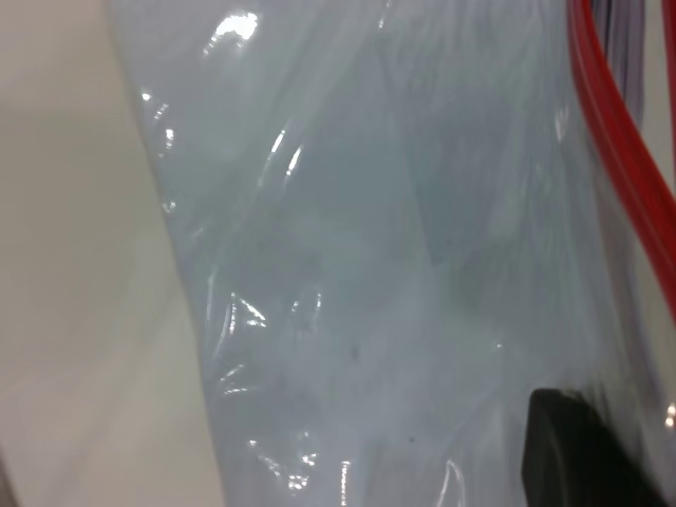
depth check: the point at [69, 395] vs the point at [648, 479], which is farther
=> the point at [69, 395]
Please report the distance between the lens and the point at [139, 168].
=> approximately 295 mm
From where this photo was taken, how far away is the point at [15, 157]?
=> approximately 311 mm
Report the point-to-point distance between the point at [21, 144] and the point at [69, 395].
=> approximately 122 mm
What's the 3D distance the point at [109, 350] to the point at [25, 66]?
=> approximately 144 mm
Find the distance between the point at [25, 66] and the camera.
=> approximately 313 mm
